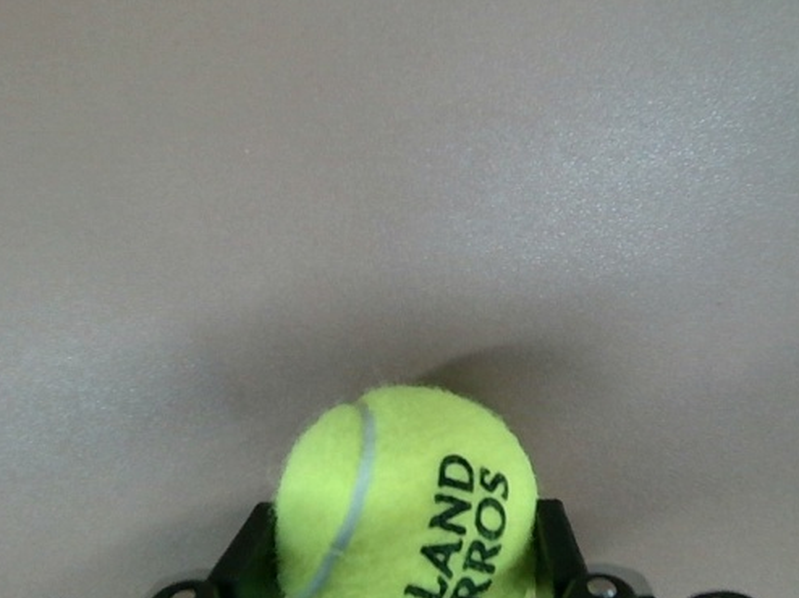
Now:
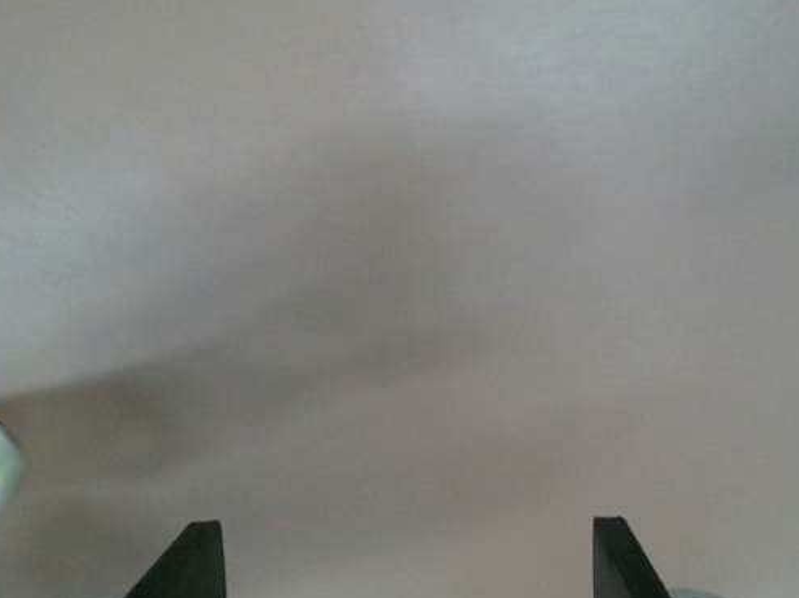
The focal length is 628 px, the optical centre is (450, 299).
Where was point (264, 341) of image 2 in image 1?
out of view
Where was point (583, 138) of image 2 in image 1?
[517, 258]
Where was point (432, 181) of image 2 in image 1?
[214, 355]
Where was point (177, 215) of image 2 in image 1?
out of view
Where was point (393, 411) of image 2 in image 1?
out of view
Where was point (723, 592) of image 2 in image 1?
out of view
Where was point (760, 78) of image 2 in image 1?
out of view
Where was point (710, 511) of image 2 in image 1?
out of view
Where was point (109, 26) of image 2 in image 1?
out of view
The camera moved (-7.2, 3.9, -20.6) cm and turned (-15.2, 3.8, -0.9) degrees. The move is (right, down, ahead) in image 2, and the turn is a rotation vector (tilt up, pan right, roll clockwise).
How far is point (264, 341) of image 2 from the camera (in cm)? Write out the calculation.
Match in image 1: out of view, so can't triangulate
Depth by eye: about 41.9 cm
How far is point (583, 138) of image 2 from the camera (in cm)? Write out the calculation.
Match in image 1: (517, 258)
Lens distortion: small
With the camera's turn undone = (517, 258) rotated by (15.2, -3.8, 0.9) degrees = (479, 85)
Shift in x = 479 - 583 = -104 px
Pixels from centre = 479 - 450 = 29 px
Depth = (focal length * move right - pixels from centre * move ahead) / shift = (628 * (-7.2) - 29 * (-20.6)) / (-104) = (-4521.6 - (-597.4)) / (-104) = -3924.2 / (-104) = 37.7 cm
